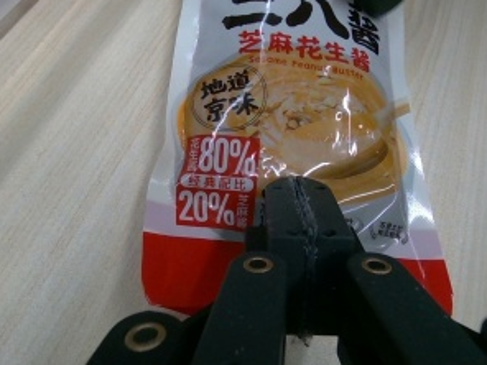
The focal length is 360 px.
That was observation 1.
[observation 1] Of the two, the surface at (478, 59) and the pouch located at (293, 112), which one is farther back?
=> the surface at (478, 59)
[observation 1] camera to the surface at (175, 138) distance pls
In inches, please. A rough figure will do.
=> about 4 inches
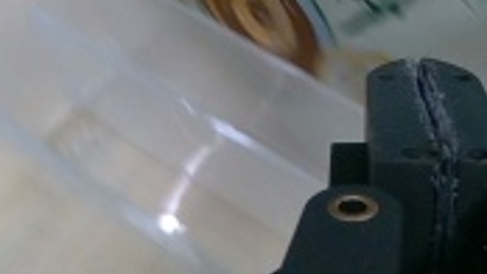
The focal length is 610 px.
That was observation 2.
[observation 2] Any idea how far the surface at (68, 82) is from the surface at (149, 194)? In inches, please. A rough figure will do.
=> about 2 inches
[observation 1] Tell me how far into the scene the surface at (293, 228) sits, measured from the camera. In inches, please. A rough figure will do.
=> about 3 inches
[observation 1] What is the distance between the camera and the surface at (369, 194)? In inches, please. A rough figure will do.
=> about 4 inches
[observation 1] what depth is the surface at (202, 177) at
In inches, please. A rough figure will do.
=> about 4 inches
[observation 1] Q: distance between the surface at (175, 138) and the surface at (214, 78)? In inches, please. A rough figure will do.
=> about 1 inch
